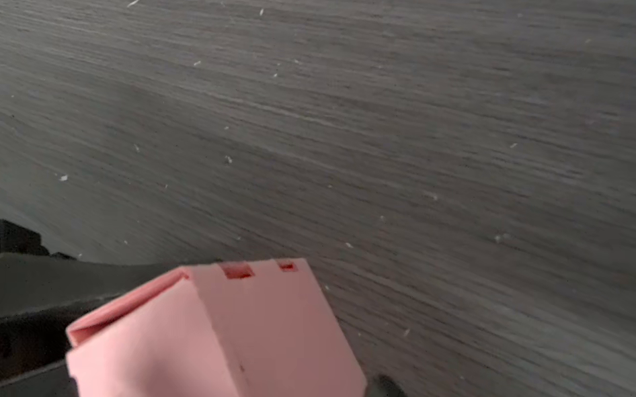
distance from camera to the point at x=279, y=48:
8.3 in.
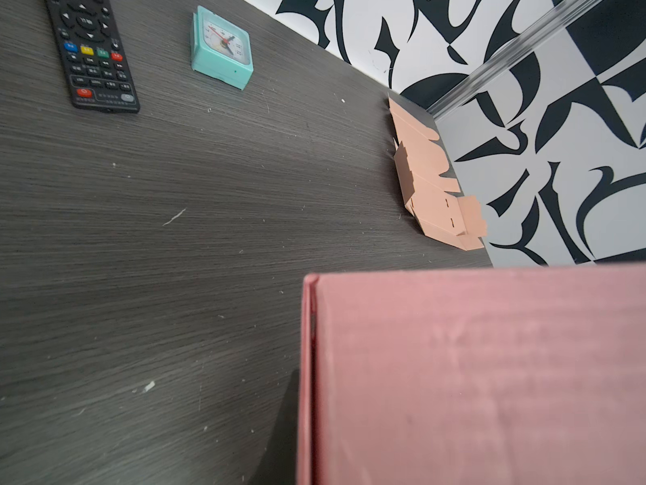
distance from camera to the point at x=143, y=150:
8.7 in.
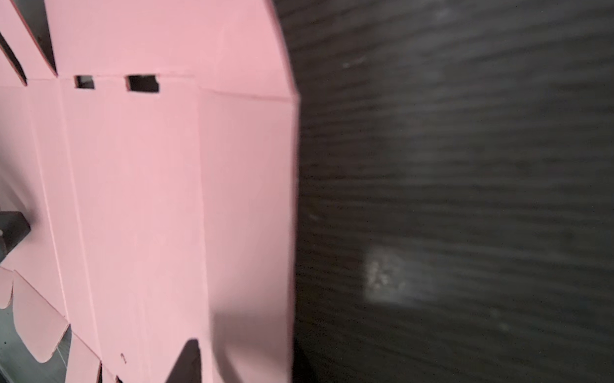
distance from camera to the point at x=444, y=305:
3.0 in.
